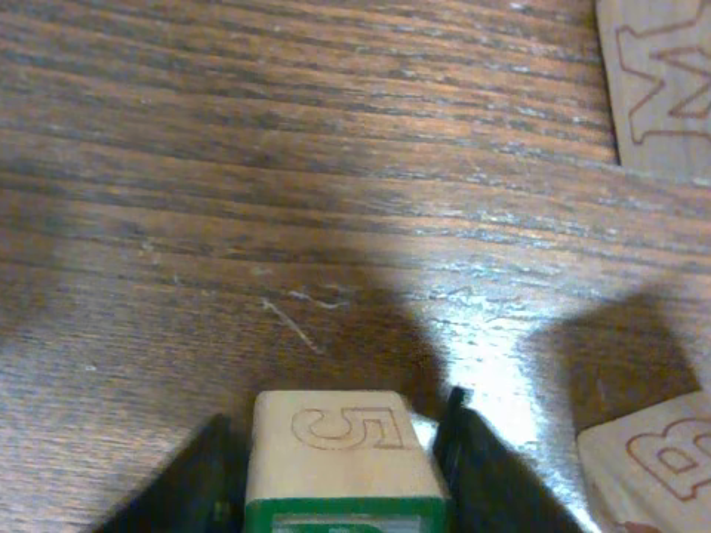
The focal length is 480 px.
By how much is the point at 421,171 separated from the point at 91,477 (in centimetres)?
9.6

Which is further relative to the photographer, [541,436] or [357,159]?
[541,436]

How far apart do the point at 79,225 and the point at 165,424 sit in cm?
4.5

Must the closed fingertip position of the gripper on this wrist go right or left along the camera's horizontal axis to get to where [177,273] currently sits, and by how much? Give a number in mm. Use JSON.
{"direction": "left", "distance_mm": 26}

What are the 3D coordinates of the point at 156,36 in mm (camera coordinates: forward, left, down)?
(81, 35, -40)

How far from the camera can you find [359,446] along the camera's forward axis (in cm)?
8.1

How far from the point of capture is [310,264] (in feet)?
0.312

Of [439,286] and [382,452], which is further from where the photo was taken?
[439,286]

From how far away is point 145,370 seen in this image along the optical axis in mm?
96

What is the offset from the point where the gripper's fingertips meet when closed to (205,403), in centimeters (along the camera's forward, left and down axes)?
(0.5, 2.3, -0.5)

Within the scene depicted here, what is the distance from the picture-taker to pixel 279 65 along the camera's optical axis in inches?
3.35

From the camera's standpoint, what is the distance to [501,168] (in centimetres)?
9.6

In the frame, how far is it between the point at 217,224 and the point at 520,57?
65mm

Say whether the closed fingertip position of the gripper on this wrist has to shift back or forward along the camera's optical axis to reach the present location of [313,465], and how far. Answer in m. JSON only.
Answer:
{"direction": "back", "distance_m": 0.018}

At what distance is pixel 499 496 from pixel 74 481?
8.9 centimetres

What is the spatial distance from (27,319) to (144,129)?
0.045 metres

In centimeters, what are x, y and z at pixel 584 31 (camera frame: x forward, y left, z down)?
(9.2, -4.2, -4.3)

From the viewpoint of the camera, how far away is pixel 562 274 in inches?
4.08

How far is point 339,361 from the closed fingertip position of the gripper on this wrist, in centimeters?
1.7

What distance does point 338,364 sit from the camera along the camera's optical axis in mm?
102

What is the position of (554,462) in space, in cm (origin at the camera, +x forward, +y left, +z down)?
(11.6, -4.6, 4.6)

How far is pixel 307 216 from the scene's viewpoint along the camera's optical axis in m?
0.093

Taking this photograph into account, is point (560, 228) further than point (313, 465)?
Yes

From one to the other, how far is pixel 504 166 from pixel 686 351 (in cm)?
6.1

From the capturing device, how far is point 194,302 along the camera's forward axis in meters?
0.094
